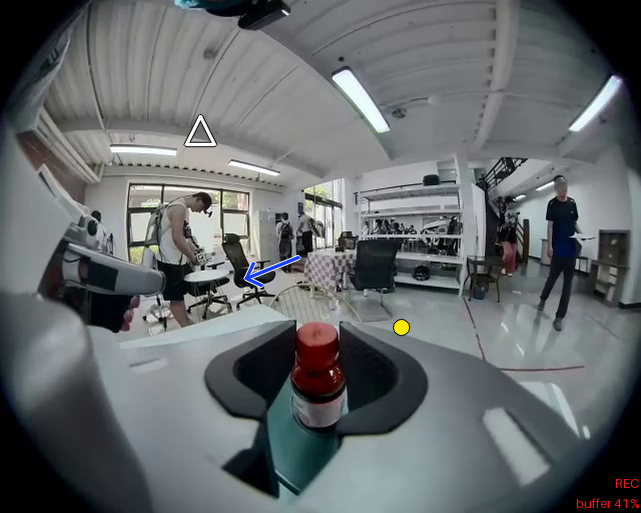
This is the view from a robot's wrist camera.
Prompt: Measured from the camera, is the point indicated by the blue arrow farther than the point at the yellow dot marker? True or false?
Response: true

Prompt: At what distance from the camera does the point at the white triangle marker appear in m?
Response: 1.69 m

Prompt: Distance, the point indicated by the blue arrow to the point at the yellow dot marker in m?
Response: 2.05 m

